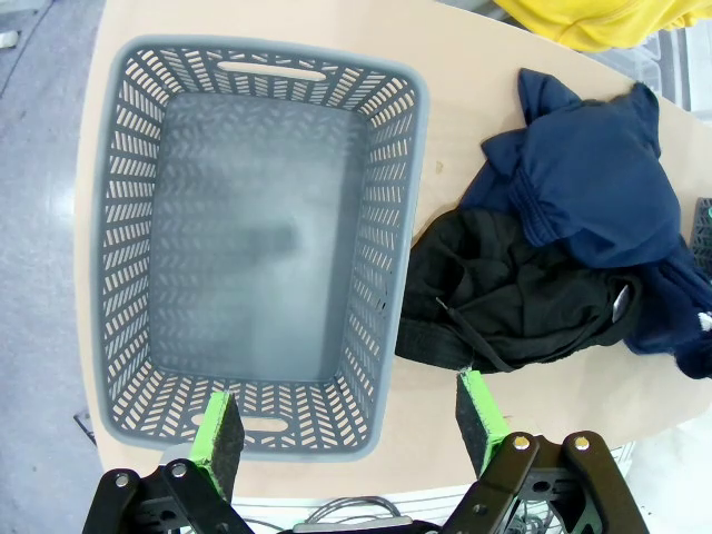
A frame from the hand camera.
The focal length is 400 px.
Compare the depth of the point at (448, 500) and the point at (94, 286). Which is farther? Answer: point at (448, 500)
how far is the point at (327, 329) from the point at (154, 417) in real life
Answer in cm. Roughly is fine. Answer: 19
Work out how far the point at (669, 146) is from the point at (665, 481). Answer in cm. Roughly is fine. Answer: 181
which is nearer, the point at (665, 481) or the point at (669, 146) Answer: point at (669, 146)
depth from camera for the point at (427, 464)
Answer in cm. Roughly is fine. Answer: 47
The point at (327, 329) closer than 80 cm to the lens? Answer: Yes
